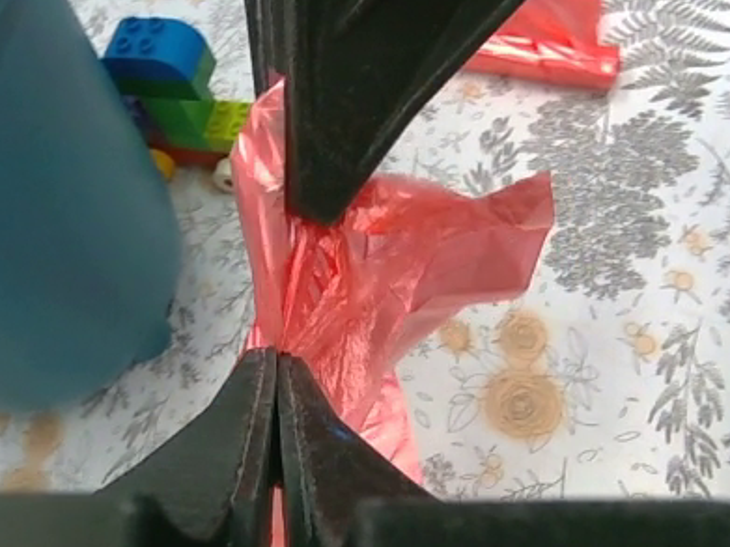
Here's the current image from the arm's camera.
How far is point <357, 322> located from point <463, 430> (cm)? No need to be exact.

roughly 29 centimeters

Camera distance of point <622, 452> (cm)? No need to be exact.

roughly 41 centimeters

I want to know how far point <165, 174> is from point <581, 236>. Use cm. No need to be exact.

roughly 29 centimeters

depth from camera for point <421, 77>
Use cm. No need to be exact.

roughly 15 centimeters

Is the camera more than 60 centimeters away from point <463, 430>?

no

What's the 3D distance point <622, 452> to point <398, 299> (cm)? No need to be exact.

roughly 30 centimeters

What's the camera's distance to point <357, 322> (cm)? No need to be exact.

roughly 15 centimeters

